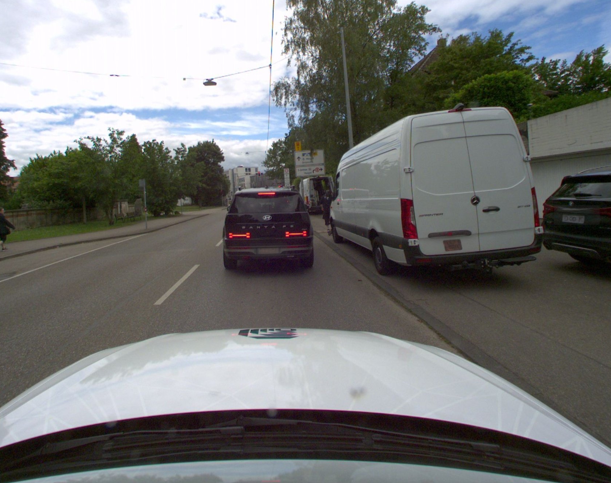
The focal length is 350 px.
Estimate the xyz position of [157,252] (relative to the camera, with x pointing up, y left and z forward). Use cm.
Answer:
(-32, 442, 1013)

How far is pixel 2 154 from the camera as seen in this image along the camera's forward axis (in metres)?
40.9

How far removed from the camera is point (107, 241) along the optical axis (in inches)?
613

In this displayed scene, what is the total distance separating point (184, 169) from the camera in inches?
1368

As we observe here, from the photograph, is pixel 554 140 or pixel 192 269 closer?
pixel 192 269

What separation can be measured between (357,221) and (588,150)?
8.01 m

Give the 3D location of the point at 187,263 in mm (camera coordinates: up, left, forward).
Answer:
(-510, 2773, 8065)

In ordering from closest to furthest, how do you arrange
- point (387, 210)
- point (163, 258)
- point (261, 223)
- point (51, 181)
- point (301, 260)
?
point (387, 210) < point (261, 223) < point (301, 260) < point (163, 258) < point (51, 181)

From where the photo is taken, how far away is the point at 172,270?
7312 mm

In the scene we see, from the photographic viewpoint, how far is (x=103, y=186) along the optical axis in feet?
68.7

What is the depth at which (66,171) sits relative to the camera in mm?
22845

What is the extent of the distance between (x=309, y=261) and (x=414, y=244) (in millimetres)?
2759

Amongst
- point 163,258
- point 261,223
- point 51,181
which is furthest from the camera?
point 51,181

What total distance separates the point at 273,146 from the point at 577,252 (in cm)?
5999

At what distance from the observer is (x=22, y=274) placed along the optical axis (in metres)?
8.28

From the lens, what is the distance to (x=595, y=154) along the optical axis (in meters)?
11.5

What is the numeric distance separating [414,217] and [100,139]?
2174cm

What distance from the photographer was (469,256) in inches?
210

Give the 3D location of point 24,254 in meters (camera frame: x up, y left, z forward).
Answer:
(-0.52, 10.17, 11.77)

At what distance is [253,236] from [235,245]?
433 millimetres

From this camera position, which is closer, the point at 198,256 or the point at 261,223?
the point at 261,223

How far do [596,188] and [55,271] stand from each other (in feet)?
37.1

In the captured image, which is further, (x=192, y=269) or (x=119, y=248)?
(x=119, y=248)
